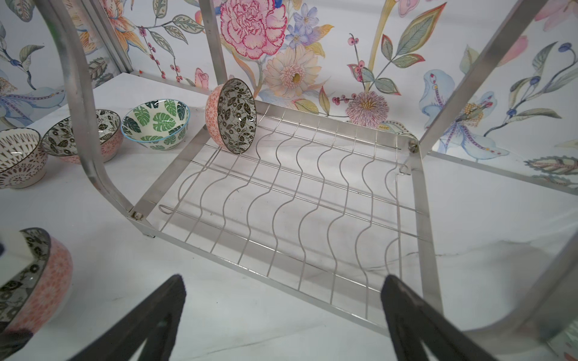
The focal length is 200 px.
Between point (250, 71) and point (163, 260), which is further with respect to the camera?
point (250, 71)

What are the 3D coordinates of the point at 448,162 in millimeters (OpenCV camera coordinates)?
(350, -21, 424)

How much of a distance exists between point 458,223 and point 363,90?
0.967ft

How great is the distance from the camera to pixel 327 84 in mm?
462

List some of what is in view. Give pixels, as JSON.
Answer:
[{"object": "rack", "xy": [419, 193]}]

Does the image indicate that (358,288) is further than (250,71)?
No

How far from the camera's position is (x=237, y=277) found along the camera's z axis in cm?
27.5

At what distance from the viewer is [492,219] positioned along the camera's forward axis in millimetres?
343

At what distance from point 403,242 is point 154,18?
0.70m

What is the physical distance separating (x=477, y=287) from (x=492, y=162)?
0.30 m

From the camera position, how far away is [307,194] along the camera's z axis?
1.140ft

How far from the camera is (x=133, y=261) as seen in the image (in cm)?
28.3

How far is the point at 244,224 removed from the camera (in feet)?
1.04

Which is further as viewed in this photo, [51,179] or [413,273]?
[51,179]

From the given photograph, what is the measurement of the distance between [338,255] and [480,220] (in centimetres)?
26.0

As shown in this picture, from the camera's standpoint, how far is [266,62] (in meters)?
0.47

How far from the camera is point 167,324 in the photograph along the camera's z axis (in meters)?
0.08

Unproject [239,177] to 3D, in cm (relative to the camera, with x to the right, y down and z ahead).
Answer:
(-7.7, 0.8, 36.3)
